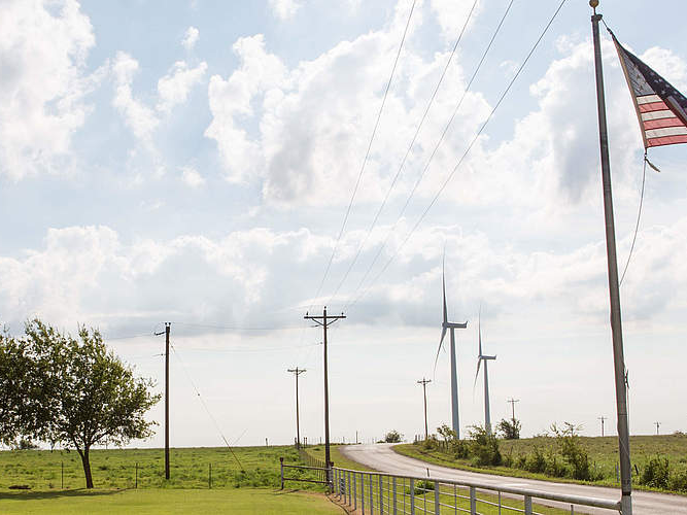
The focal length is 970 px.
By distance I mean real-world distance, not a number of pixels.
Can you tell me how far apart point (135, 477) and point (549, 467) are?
75.8 ft

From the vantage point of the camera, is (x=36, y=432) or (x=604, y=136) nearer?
(x=604, y=136)

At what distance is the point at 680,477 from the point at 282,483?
58.3 ft

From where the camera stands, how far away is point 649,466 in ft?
124

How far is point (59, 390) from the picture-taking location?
47352 millimetres

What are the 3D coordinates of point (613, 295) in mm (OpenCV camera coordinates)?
(3034, 422, 10951)

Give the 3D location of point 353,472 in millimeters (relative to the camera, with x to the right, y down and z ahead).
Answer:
(266, 5519, 25047)

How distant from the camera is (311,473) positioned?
2127 inches

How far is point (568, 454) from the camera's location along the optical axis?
155ft

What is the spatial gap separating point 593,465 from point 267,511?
26.8 m

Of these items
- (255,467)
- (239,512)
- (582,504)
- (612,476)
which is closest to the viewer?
(582,504)

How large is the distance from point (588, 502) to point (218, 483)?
45.4 m

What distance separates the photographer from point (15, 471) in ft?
231

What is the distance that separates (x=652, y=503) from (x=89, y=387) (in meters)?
28.9

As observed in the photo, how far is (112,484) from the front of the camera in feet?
164

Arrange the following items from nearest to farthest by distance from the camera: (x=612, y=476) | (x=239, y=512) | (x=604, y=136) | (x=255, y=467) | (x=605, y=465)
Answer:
(x=604, y=136)
(x=239, y=512)
(x=612, y=476)
(x=605, y=465)
(x=255, y=467)

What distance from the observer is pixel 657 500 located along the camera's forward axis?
95.6 ft

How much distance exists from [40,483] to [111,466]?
87.7ft

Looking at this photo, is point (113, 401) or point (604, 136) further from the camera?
point (113, 401)

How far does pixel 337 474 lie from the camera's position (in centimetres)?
3822

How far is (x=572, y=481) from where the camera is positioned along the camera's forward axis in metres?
40.6

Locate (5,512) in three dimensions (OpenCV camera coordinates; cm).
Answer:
(-1014, 766, 2927)
